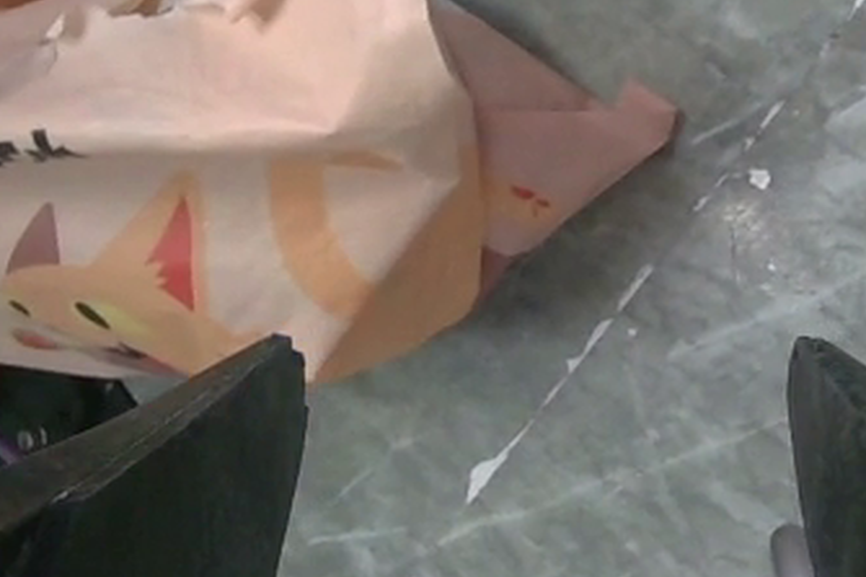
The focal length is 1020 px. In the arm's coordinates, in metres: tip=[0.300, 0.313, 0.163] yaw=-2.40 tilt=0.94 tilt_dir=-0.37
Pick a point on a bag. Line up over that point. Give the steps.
Bag: pixel (195, 141)
Spot straight below the gripper: (848, 273)
Gap right in the image ≈ -0.081 m
Gap up in the image ≈ 0.033 m
Image right, in the arm's axes = (cos(yaw), sin(yaw)) = (cos(-2.40), sin(-2.40)) = (-0.737, -0.675)
Image up, in the arm's axes = (-sin(yaw), cos(yaw)) = (0.675, -0.737)
Move = gap right × image right + gap up × image up = -0.081 × (-0.737, -0.675) + 0.033 × (0.675, -0.737) = (0.082, 0.030) m
Goal = tip + move = (0.300, 0.313) + (0.082, 0.030) = (0.382, 0.343) m
Distance to move = √(0.082² + 0.030²) = 0.087 m
Lined up before moving (within 0.02 m)? 0.087 ≥ 0.02, so no
